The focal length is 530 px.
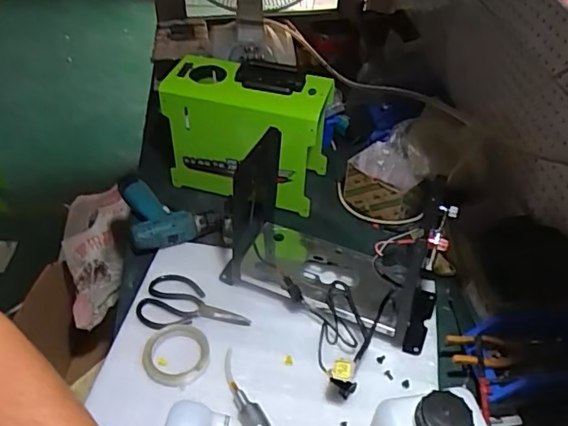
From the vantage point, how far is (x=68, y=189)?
199.5cm

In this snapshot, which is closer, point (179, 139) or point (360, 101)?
point (179, 139)

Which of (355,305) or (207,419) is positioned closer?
(207,419)

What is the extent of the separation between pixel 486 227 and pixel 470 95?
0.543 metres

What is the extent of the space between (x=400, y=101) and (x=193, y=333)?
738 millimetres

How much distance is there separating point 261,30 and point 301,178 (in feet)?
1.914

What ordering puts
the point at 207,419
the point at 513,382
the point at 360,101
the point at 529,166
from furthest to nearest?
the point at 360,101 → the point at 529,166 → the point at 513,382 → the point at 207,419

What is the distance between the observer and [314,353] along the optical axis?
84.1cm

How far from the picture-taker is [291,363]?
0.825 meters

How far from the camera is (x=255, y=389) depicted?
2.617ft

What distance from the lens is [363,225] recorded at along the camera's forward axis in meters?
1.069

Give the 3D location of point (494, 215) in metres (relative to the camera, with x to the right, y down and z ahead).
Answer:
(0.395, 0.004, 1.008)

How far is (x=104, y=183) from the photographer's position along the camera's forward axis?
1.965 meters

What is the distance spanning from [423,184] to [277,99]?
329 mm

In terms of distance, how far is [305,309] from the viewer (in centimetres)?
89.7

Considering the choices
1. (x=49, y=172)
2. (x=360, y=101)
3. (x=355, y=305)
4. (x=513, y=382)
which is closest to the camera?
(x=513, y=382)

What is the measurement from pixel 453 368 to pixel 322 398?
21.9 cm

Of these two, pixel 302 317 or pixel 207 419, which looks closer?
pixel 207 419

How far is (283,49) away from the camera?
1465 millimetres

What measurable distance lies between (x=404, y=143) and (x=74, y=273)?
86.5cm

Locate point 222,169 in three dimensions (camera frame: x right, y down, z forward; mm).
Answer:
(-122, -86, 1050)

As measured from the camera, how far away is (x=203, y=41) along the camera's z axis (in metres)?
1.334

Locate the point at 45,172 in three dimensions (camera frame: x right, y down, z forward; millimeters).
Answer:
(-944, -160, 2098)
